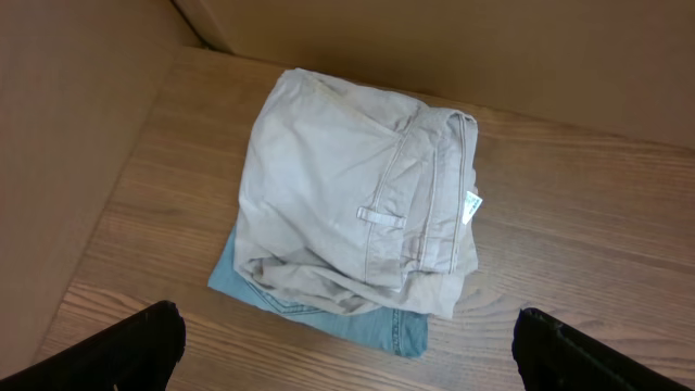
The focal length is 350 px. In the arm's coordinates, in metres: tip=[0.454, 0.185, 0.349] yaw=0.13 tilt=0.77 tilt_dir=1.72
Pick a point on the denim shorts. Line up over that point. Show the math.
Denim shorts: pixel (325, 317)
Spot straight below the gripper: (350, 314)
Gap right in the picture ~ -0.029 m
Gap up in the picture ~ -0.003 m
Picture right, in the arm's axes = (cos(yaw), sin(yaw)) = (cos(0.13), sin(0.13)) = (0.992, 0.130)
Picture up, in the arm's axes = (-sin(yaw), cos(yaw)) = (-0.130, 0.992)
Move = gap right * picture right + gap up * picture up = -0.029 * (0.992, 0.130) + (-0.003) * (-0.130, 0.992) = (-0.028, -0.007) m
Goal = tip + move = (0.454, 0.185) + (-0.028, -0.007) = (0.426, 0.178) m
Length of the move = sqrt((-0.028)**2 + (-0.007)**2) = 0.029 m
Lined up before moving (within 0.02 m)? 0.029 >= 0.02, so no
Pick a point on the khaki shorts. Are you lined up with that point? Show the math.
Khaki shorts: pixel (348, 206)
Spot straight below the gripper: (350, 314)
Gap right in the picture ~ -0.004 m
Gap up in the picture ~ 0.116 m
Picture right, in the arm's axes = (cos(yaw), sin(yaw)) = (cos(0.13), sin(0.13)) = (0.992, 0.130)
Picture up, in the arm's axes = (-sin(yaw), cos(yaw)) = (-0.130, 0.992)
Move = gap right * picture right + gap up * picture up = -0.004 * (0.992, 0.130) + 0.116 * (-0.130, 0.992) = (-0.019, 0.115) m
Goal = tip + move = (0.454, 0.185) + (-0.019, 0.115) = (0.435, 0.300) m
Length of the move = sqrt((-0.019)**2 + 0.115**2) = 0.117 m
Lined up (within 0.02 m)? 0.117 >= 0.02, so no
